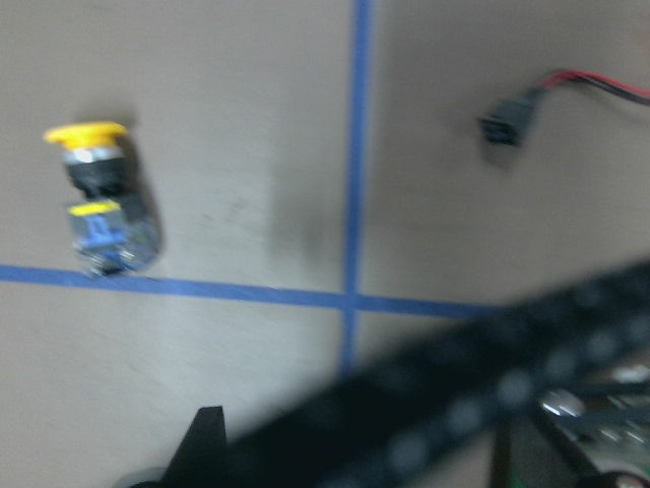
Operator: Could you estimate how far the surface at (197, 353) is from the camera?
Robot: The z-distance from the camera to the surface at (197, 353) is 30.4 cm.
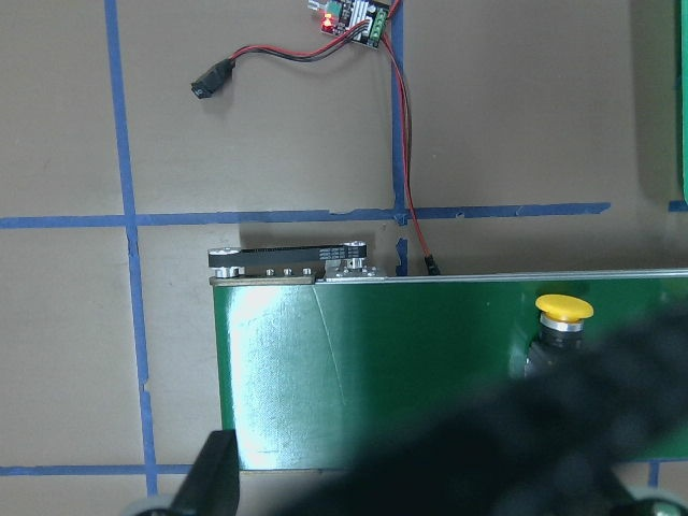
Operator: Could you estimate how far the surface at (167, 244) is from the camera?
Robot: The z-distance from the camera to the surface at (167, 244) is 44.8 cm.
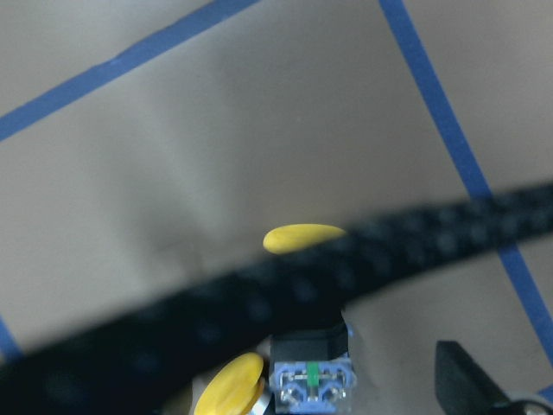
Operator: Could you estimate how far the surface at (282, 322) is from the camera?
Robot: The z-distance from the camera to the surface at (282, 322) is 19.7 cm.
